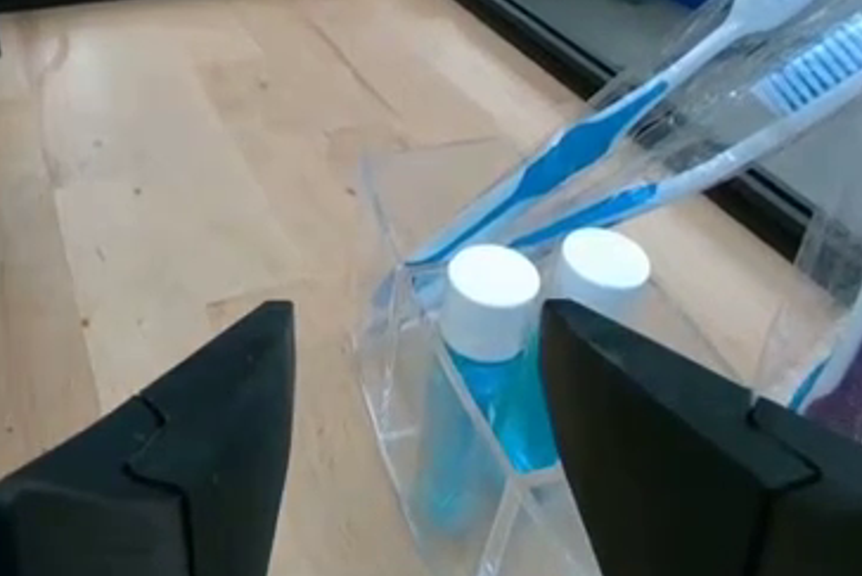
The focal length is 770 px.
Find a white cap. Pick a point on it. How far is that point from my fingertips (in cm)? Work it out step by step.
Where the fingertips would meet: pixel (416, 327), depth ≈ 10.9 cm
White cap: pixel (489, 311), depth ≈ 18.3 cm
Ahead = object depth - fingertip depth = 18.3 - 10.9 = 7.4 cm
Right of the fingertips ≈ 2.5 cm
Down from the fingertips ≈ 0.9 cm
Distance = √(ahead² + right² + down²) = √(7.4² + 2.5² + 0.9²) = 7.9 cm
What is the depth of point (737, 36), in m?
0.190
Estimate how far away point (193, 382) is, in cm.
7.6
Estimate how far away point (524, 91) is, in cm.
46.2
